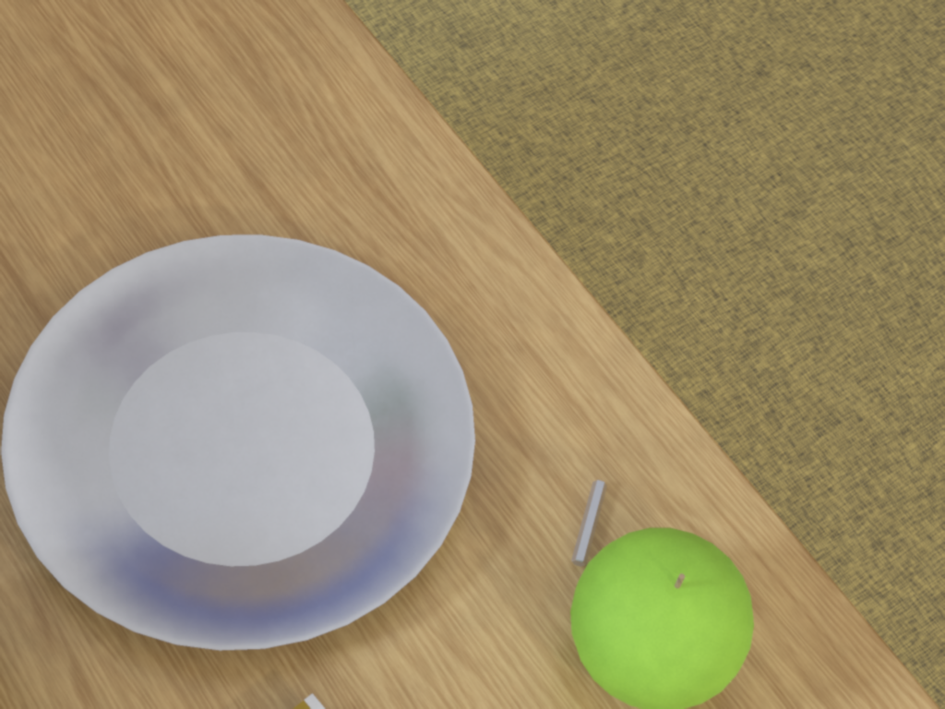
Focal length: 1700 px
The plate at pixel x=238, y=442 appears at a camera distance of 80.4cm.
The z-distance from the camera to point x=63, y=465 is 78.1cm.
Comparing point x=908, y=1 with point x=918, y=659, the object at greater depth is point x=908, y=1.
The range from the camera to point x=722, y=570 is 72.1cm.
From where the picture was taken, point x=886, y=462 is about 155.3cm away.
